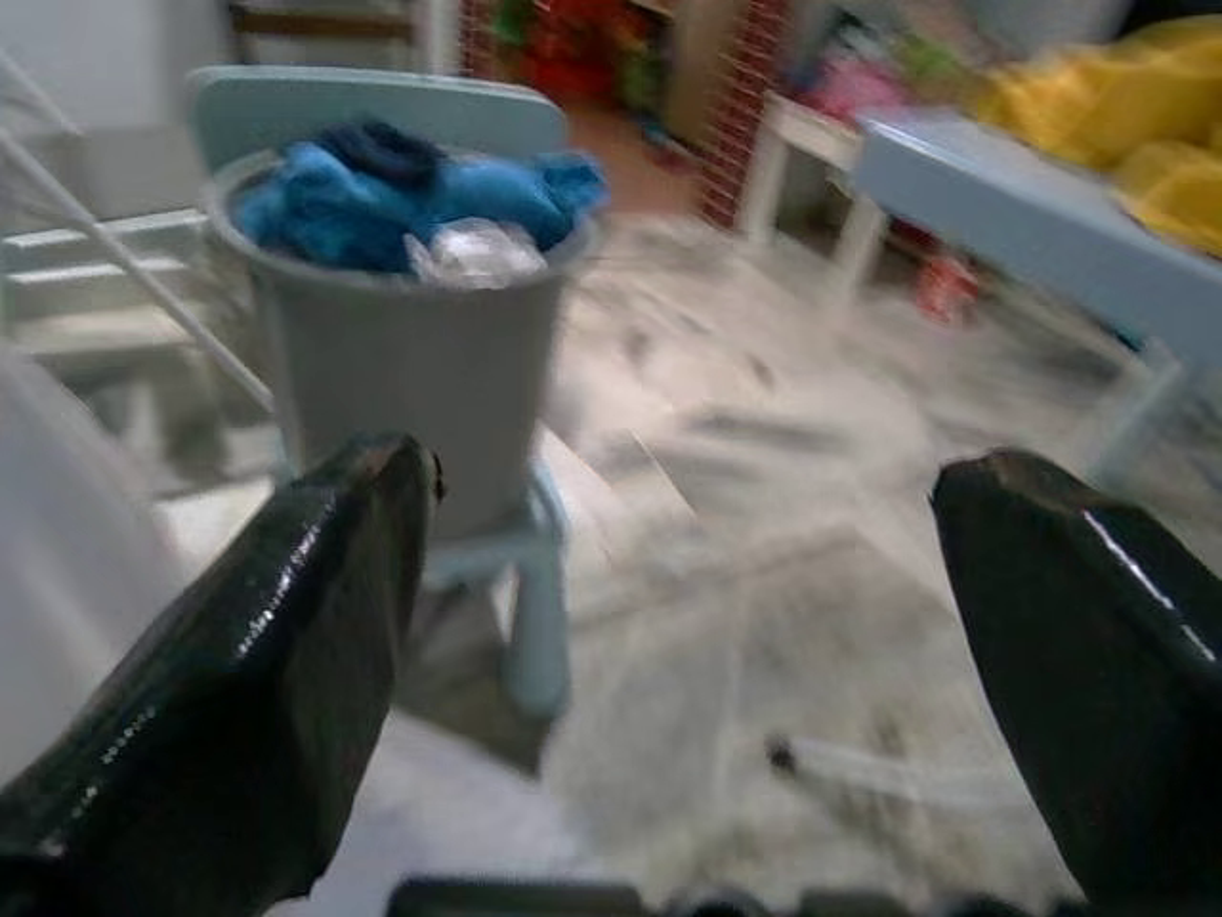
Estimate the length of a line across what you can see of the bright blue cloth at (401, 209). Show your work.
Actual span ≈ 25.6 cm
Opposite edges: (239, 203), (577, 216)
Apparent span = √((577 - 239)² + (216 - 203)²) = 338 px
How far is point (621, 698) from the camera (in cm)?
95.1
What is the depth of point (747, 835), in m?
0.84
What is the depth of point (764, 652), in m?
1.04
